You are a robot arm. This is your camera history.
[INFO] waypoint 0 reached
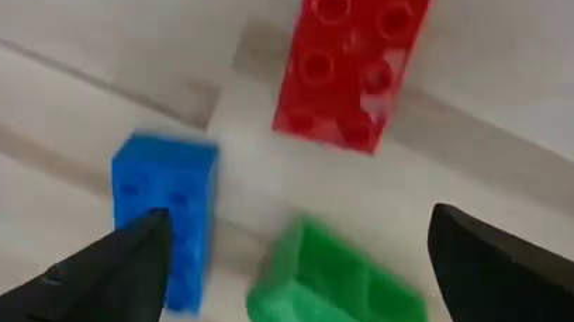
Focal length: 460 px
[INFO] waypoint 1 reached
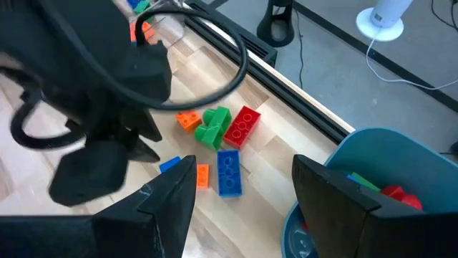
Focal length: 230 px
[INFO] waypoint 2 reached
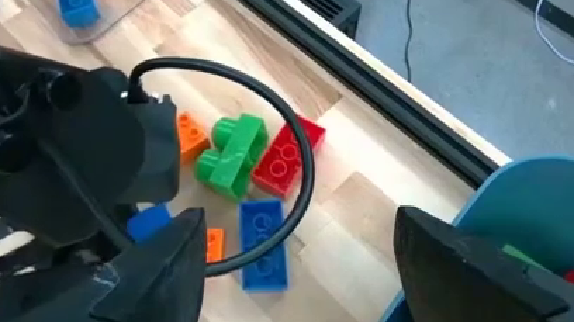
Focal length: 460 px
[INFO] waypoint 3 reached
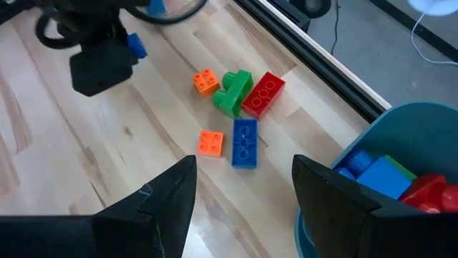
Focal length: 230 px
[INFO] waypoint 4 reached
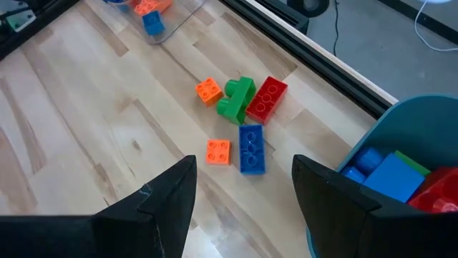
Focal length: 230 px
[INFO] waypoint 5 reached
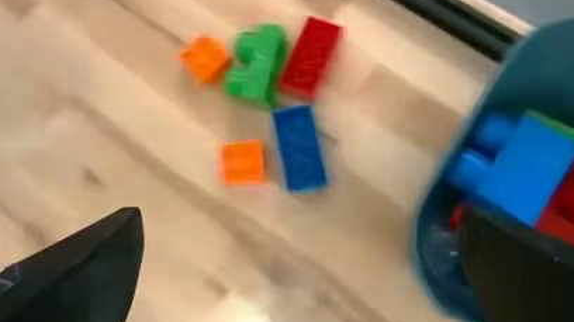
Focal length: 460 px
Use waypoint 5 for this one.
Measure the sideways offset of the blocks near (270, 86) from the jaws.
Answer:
Left: 0.9 cm.
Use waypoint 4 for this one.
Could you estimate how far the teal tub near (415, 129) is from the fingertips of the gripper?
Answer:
21.9 cm.
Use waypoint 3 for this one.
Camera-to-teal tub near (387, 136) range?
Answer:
24.4 cm.
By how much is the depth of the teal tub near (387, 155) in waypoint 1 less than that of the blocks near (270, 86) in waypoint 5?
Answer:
9.3 cm.
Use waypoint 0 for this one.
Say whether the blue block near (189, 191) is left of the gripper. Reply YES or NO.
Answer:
YES.
